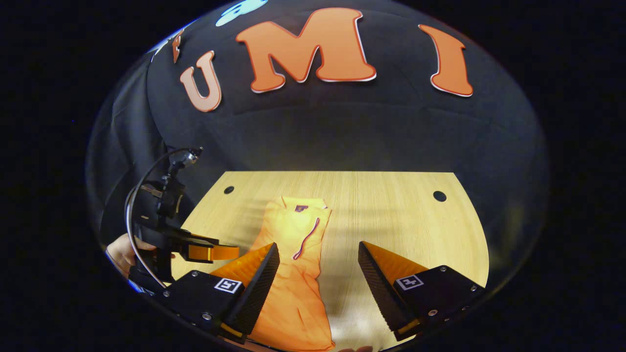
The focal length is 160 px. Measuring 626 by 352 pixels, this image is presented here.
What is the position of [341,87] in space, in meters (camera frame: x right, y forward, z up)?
(0.074, 0.346, 0.280)

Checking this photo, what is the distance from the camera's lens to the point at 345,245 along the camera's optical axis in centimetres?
36.6

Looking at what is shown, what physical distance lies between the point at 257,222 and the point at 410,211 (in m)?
0.482

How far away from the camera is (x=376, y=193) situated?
49.3cm

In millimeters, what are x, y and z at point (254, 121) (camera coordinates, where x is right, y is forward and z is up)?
(-215, 500, 243)

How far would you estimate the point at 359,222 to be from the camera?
1.365ft

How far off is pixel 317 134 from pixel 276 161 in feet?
0.808

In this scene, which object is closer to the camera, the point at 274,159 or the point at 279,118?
the point at 279,118

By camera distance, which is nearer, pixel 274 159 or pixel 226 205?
pixel 226 205

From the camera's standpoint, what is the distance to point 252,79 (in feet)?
1.186

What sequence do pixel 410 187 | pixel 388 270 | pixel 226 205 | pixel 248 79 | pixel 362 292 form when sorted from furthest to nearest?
pixel 226 205, pixel 410 187, pixel 248 79, pixel 362 292, pixel 388 270

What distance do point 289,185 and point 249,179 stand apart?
222 mm

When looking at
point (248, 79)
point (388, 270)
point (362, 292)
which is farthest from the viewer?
point (248, 79)

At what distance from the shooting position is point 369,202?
1.536 feet

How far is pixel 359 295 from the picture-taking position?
244mm

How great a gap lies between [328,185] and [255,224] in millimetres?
297

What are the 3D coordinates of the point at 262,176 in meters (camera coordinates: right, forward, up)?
(-0.231, 0.688, 0.022)

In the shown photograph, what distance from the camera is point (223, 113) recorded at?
48.6 centimetres

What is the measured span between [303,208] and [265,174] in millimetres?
309

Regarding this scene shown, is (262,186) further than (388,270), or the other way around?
(262,186)

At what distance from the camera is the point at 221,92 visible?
15.98 inches

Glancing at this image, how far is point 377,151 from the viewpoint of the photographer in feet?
1.640

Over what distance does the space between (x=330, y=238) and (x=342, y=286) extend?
0.154m
